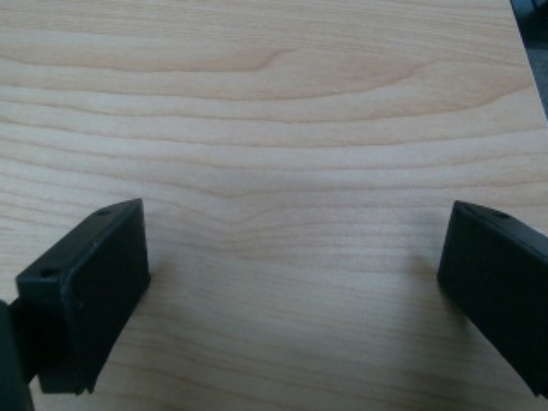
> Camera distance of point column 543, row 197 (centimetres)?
I'd say 11.6cm.
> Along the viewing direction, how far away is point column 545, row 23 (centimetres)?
Point column 545, row 23 sits about 109.2cm away.
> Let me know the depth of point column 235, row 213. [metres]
0.110m.
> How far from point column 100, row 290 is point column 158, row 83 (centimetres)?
I'd say 9.0cm.
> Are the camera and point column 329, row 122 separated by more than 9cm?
Yes.
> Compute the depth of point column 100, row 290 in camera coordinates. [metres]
0.067m.
